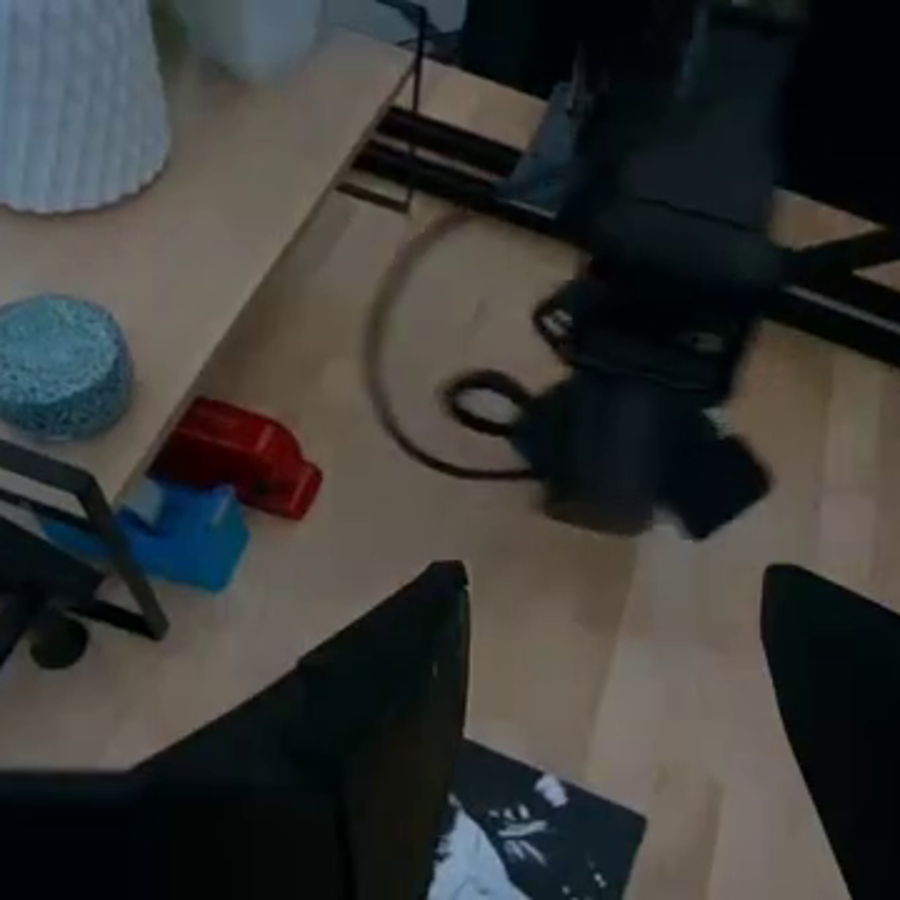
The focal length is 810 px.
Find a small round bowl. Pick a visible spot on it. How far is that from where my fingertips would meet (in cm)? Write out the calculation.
Where the fingertips would meet: pixel (612, 599), depth: about 11.0 cm
Small round bowl: pixel (46, 348), depth: about 34.5 cm
Ahead = object depth - fingertip depth = 34.5 - 11.0 = 23.5 cm
Right of the fingertips: about -22.1 cm
Down from the fingertips: about -6.6 cm
Total distance = sqrt(ahead^2 + right^2 + down^2) = sqrt(23.5^2 + (-22.1)^2 + (-6.6)^2) = 32.9 cm
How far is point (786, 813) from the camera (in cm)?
49.8
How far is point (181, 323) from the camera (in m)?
0.417
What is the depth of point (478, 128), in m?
0.770
